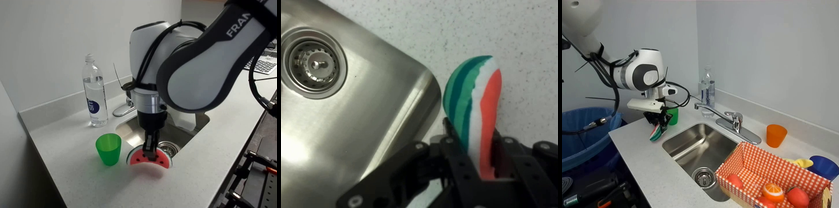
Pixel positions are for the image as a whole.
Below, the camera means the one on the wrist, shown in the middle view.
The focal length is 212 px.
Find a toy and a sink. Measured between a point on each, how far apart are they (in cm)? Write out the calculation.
Toy: at (472, 101), depth ≈ 13.7 cm
Sink: at (379, 95), depth ≈ 36.8 cm
Offset in the image plane ≈ 11.3 cm
Depth offset = 36.8 − 13.7 = 23.1 cm
Distance = √(offset in the image plane² + depth offset²) = √(11.3² + 23.1²) = 25.7 cm
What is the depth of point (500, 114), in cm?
21.4
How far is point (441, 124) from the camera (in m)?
0.216
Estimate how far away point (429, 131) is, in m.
0.223
